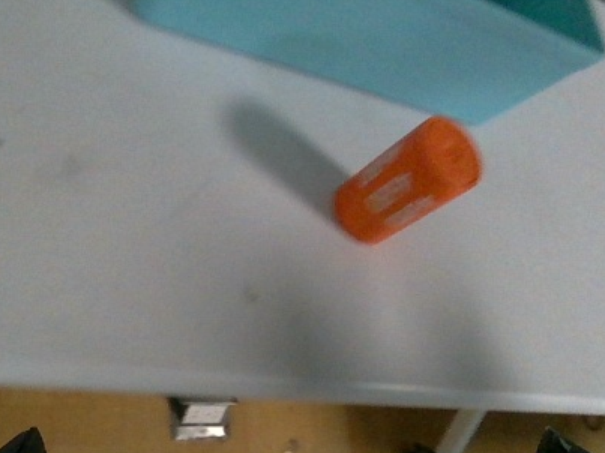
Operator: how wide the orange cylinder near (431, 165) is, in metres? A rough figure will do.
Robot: 0.04
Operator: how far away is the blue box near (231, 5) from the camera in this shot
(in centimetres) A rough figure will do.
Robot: 35
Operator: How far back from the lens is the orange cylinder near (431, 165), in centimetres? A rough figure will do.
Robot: 31
